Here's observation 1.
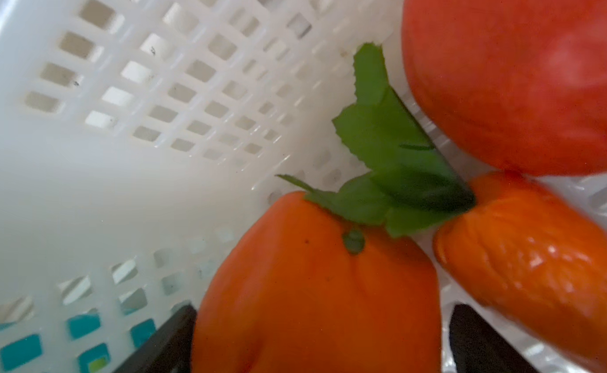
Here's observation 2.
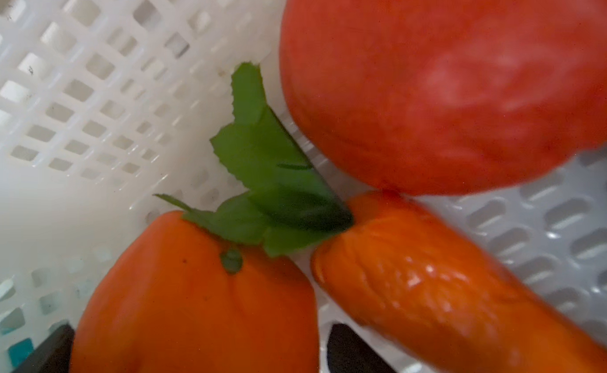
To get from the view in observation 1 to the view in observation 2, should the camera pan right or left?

right

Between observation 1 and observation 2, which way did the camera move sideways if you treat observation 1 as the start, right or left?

right

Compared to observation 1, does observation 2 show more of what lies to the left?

no

